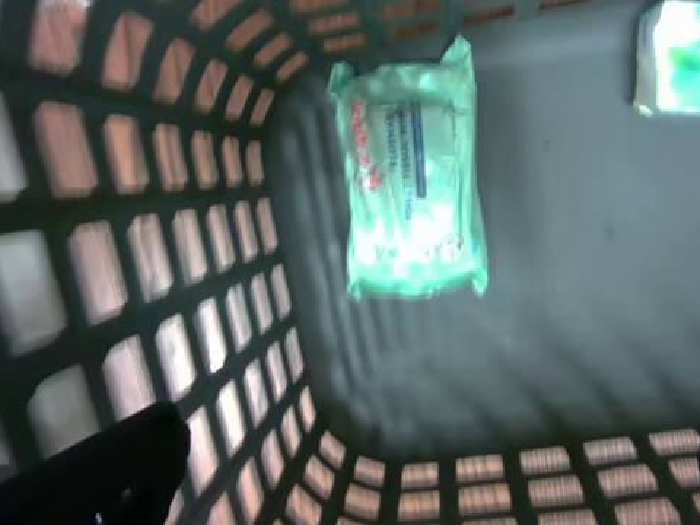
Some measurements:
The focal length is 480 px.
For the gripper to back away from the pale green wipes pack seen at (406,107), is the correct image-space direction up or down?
down
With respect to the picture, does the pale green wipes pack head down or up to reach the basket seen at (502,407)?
down
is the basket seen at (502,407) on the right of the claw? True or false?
true
